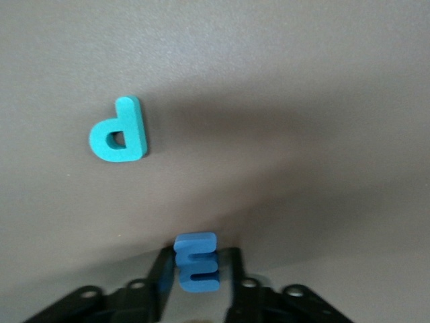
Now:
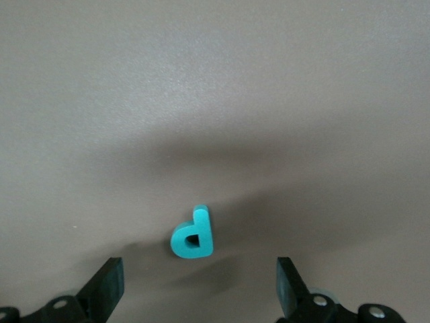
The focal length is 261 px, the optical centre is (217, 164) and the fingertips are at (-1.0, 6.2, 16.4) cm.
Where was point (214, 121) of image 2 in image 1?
out of view
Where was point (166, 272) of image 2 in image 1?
[89, 180]
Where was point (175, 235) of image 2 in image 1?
[94, 130]
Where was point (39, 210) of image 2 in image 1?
out of view
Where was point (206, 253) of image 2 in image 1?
[135, 156]
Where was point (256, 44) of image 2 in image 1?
out of view
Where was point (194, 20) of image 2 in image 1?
out of view
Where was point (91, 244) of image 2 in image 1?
out of view
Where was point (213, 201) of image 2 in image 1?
[146, 92]
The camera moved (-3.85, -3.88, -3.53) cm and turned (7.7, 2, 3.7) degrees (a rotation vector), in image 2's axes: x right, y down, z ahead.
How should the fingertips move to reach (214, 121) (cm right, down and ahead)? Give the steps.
Same point in image 1: out of view, so can't triangulate
Estimated depth: about 15.7 cm
Right of the camera = (x - centre x) * depth / focal length = (214 - 217) * 15.7 / 261 = -0.2 cm
Down from the camera = (y - centre y) * depth / focal length = (121 - 164) * 15.7 / 261 = -2.6 cm
From the fingertips = (right, down, depth) - fingertips = (-0.2, -2.6, 15.7) - (-1.0, 6.2, 16.4) = (0.8, -8.8, -0.7) cm
Between the fingers? no
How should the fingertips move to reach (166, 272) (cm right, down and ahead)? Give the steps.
Same point in image 1: (89, 180)
Lens distortion: small
Without the rotation = (89, 180) rotated by (-7.7, -2, -3.7) degrees = (77, 225)
Shift in x = 77 - 166 = -89 px
Pixels from centre = 77 - 217 = -140 px
Depth = (focal length * move right - pixels from centre * move ahead) / shift = (261 * (-3.85) - (-140) * (-3.53)) / (-89) = (-1004.85 - 494.2) / (-89) = -1499.05 / (-89) = 16.8 cm
Right of the camera = (x - centre x) * depth / focal length = (166 - 217) * 16.8 / 261 = -3.3 cm
Down from the camera = (y - centre y) * depth / focal length = (272 - 164) * 16.8 / 261 = 7.0 cm
From the fingertips = (right, down, depth) - fingertips = (-3.3, 7.0, 16.8) - (-1.0, 6.2, 16.4) = (-2.3, 0.8, 0.4) cm
Between the fingers? maybe
